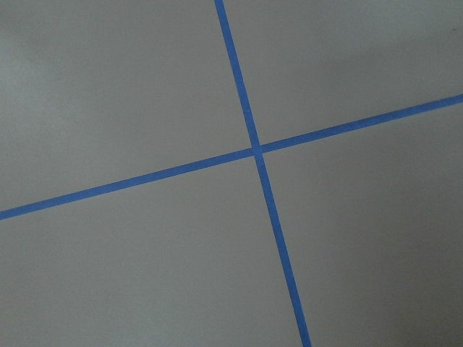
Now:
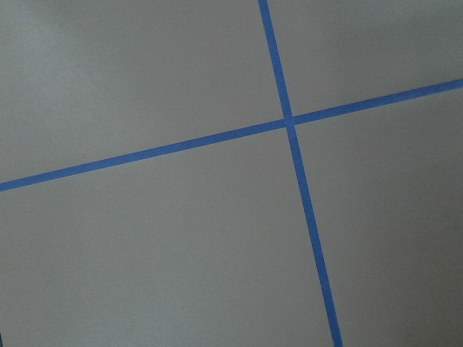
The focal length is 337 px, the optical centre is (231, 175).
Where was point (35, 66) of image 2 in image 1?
[6, 101]
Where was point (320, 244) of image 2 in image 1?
[291, 268]
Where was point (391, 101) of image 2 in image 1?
[352, 128]
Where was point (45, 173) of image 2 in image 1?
[18, 207]
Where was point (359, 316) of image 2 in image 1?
[332, 336]
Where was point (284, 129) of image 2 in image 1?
[252, 157]
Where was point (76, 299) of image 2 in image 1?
[51, 333]
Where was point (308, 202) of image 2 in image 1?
[278, 227]
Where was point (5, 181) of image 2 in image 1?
out of view
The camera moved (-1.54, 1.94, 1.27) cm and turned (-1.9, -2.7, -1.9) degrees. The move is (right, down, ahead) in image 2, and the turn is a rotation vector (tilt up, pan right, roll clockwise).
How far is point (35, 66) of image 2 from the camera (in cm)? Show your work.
Same point in image 1: (6, 101)
Lens distortion: small
Corrected for the turn = (6, 101) rotated by (1.9, 2.7, 1.9) degrees = (29, 85)
Shift in y = 85 - 66 = 19 px
Pixels from centre = 85 - 175 = -90 px
Depth = (focal length · move down - pixels from centre · move ahead) / shift = (337 · 1.94 - (-90) · 1.27) / 19 = (653.78 - (-114.3)) / 19 = 768.08 / 19 = 40.4 cm
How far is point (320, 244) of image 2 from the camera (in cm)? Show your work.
Same point in image 1: (291, 268)
Lens distortion: small
Corrected for the turn = (291, 268) rotated by (1.9, 2.7, 1.9) degrees = (304, 259)
Shift in x = 304 - 320 = -16 px
Pixels from centre = 304 - 231 = 73 px
Depth = (focal length · move right - pixels from centre · move ahead) / shift = (337 · (-1.54) - 73 · 1.27) / (-16) = (-518.98 - 92.71) / (-16) = -611.69 / (-16) = 38.2 cm
